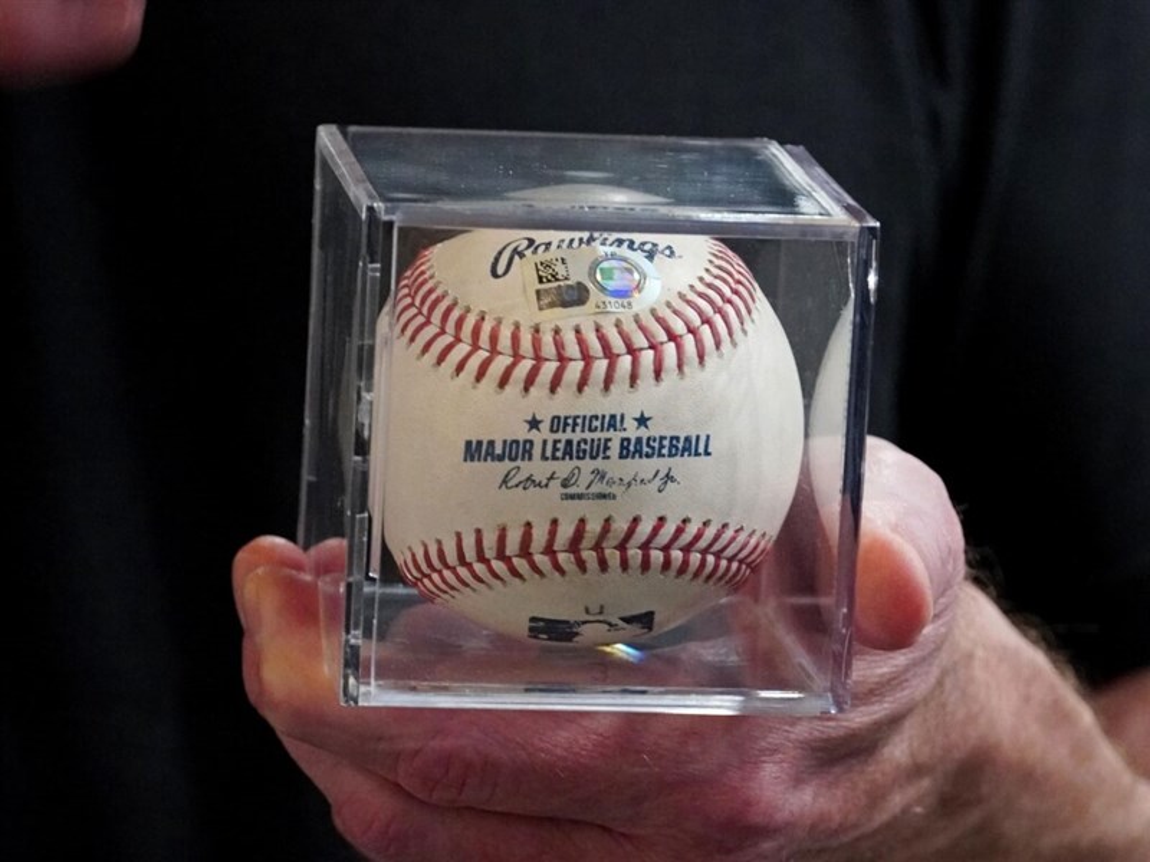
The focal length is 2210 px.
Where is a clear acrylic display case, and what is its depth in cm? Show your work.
Pixel: (587, 423)
Edge pixels: (483, 134), (690, 711)
Span in the image = √((690 - 483)² + (711 - 134)²) = 613 px
Real span ≈ 10.6 cm
Depth = focal length · real span / span in the image = 2210 · 10.6 / 613 = 38.2 cm
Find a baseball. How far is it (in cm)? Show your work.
Pixel: (582, 428)
Edge pixels: (375, 428), (802, 428)
Span in the image = 802 - 375 = 427 px
Real span ≈ 7.2 cm
Depth = focal length · real span / span in the image = 2210 · 7.2 / 427 = 37.3 cm
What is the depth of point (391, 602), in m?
0.401
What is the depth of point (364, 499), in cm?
37.8
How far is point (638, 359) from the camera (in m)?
0.369
